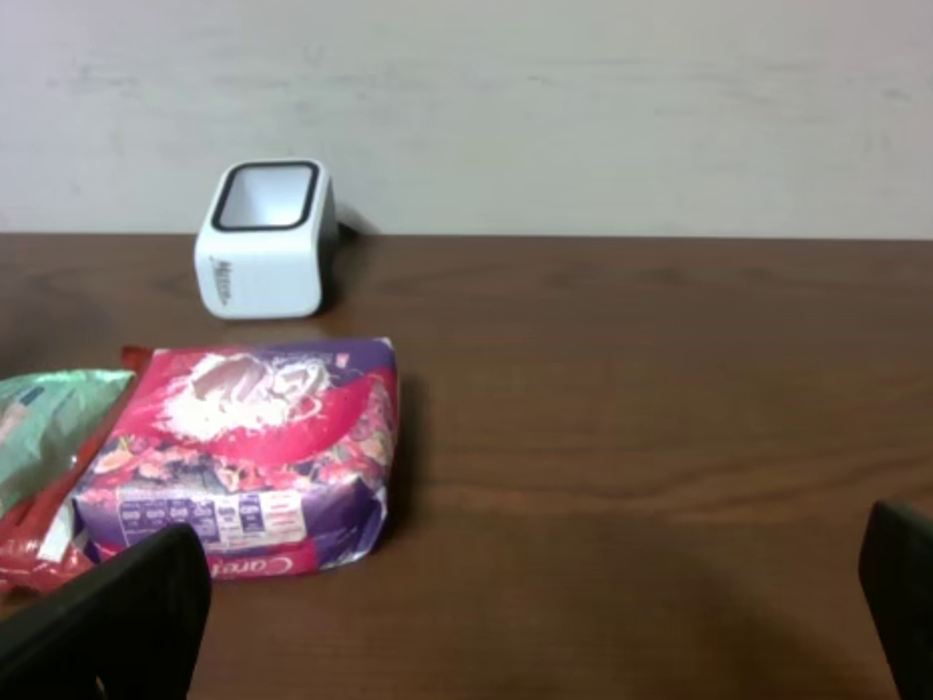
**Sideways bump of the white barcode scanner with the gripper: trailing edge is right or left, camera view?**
right

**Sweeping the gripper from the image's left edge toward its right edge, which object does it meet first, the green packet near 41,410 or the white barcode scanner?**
the green packet

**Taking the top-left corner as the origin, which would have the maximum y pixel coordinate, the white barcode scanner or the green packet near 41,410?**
the green packet

